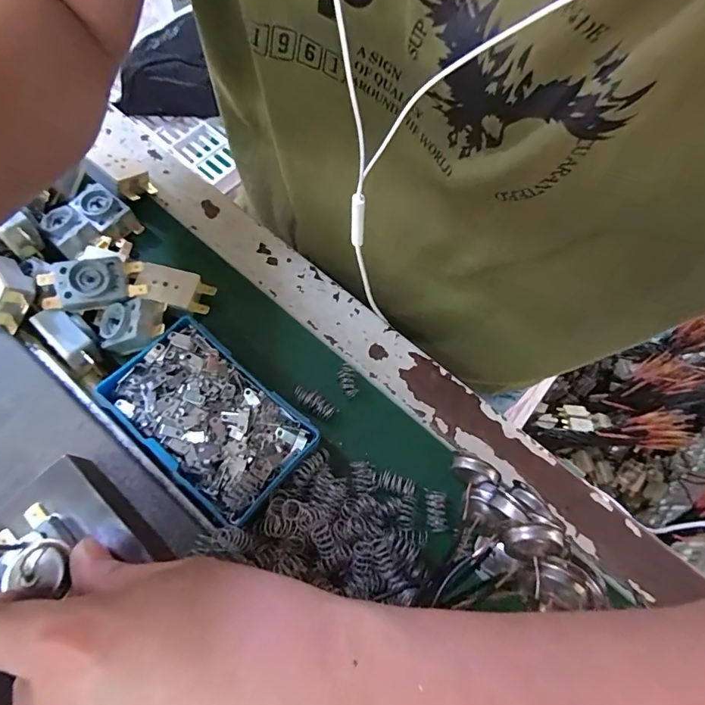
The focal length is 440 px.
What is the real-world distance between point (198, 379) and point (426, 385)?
0.14m

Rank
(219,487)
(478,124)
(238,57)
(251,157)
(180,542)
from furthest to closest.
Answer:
(251,157), (238,57), (219,487), (180,542), (478,124)

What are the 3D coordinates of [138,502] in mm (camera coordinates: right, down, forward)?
(-111, 77, 221)

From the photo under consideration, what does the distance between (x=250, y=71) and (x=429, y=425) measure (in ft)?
0.84

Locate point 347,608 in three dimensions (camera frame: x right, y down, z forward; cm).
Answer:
(-0.2, 7.6, 13.0)

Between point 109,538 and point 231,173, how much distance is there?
0.52 metres

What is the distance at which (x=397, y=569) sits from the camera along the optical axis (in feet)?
0.76

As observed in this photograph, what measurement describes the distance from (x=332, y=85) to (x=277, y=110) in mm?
37

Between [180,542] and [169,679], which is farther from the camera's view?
[180,542]

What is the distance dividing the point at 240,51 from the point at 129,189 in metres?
0.12

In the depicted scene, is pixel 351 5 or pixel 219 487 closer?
pixel 351 5

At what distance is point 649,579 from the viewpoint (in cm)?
25.7

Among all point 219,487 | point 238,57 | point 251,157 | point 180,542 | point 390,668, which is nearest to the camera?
point 390,668

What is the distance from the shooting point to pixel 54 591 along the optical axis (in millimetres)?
171

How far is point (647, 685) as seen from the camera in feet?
0.38

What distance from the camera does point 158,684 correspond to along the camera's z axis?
117mm

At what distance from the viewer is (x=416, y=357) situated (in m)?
0.30

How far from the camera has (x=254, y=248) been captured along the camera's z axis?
0.32 m

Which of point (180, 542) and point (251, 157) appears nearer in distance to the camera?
point (180, 542)

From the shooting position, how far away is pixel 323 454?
0.832ft

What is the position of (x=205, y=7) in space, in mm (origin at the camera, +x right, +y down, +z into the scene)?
(-82, -192, 243)

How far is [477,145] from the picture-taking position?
0.671 ft

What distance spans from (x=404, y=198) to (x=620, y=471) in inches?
29.09
